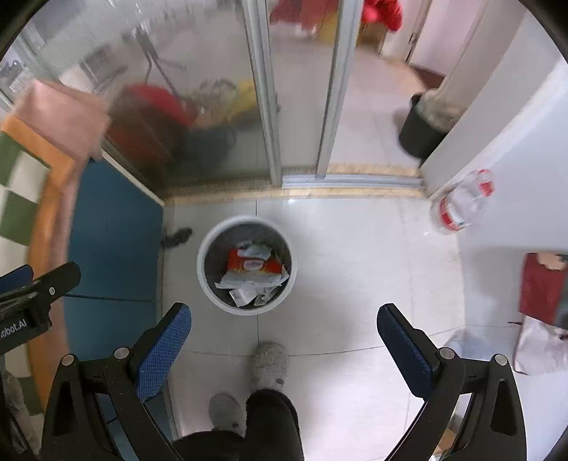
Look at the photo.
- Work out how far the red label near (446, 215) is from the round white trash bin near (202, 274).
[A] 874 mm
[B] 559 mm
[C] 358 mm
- [A] 874 mm
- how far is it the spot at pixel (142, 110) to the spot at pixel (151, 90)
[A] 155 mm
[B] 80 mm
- [B] 80 mm
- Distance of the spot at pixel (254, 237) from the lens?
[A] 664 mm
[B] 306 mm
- [A] 664 mm
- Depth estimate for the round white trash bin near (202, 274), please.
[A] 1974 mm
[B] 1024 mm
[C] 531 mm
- [C] 531 mm
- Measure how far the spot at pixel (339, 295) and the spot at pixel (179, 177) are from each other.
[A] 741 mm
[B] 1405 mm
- [A] 741 mm
